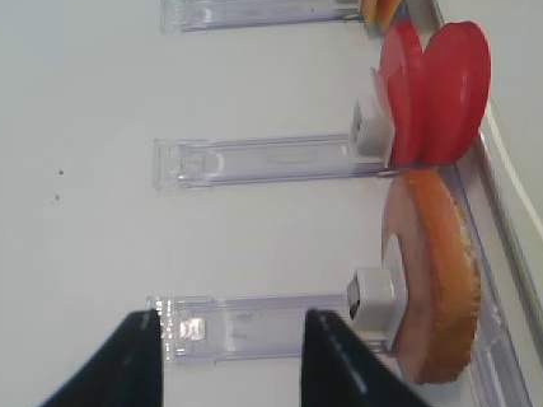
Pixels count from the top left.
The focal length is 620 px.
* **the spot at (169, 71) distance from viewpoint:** 17.6in
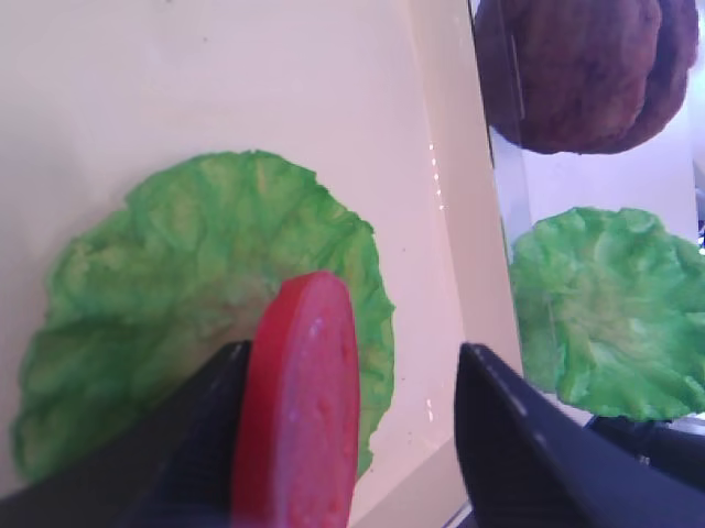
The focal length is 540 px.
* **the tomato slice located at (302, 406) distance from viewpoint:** 4.2in
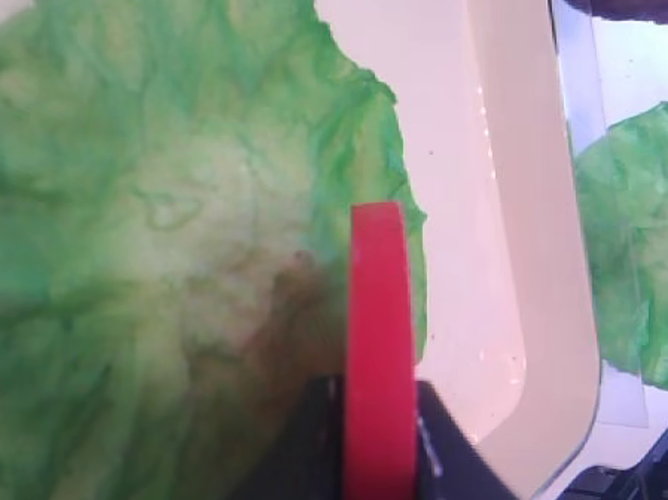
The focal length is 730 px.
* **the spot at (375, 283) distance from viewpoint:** 4.0in
